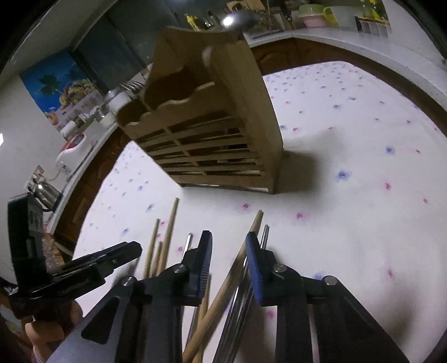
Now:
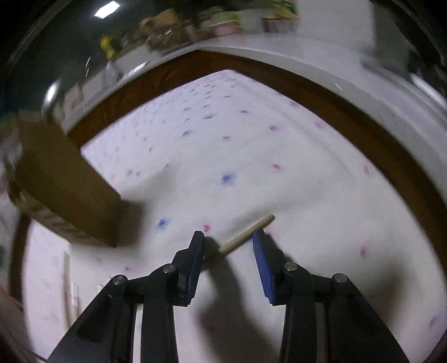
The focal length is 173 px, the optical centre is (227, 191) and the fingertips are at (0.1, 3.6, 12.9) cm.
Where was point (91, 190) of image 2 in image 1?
[270, 125]
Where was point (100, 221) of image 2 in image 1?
[273, 159]
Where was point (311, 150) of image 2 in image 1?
[436, 147]
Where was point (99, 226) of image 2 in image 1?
[272, 164]
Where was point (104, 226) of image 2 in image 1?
[274, 168]
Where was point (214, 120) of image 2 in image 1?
[358, 102]
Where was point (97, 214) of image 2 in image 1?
[270, 151]
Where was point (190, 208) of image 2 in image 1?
[367, 166]
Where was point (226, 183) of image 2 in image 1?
[389, 153]
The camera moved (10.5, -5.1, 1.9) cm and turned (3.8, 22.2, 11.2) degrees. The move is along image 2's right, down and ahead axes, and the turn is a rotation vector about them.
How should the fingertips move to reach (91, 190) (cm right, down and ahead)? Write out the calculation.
In image 1: (270, 125)
Lens distortion: too large to triangulate
Estimated depth ≈ 13.6 cm
Right of the camera ≈ -13.9 cm
Down from the camera ≈ -0.1 cm
Offset = (right, down, depth) - fingertips = (-13.9, -0.1, 13.6) - (0.1, 3.6, 12.9) = (-14.0, -3.7, 0.7) cm
If I closed now, would that point be between the fingertips? no
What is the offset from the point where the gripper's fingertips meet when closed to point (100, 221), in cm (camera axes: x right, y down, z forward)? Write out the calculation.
In image 1: (273, 159)
Lens distortion: too large to triangulate
Estimated depth ≈ 14.3 cm
Right of the camera ≈ -13.4 cm
Down from the camera ≈ 3.2 cm
Offset = (right, down, depth) - fingertips = (-13.4, 3.2, 14.3) - (0.1, 3.6, 12.9) = (-13.5, -0.4, 1.4) cm
If I closed now, would that point be between the fingertips? no
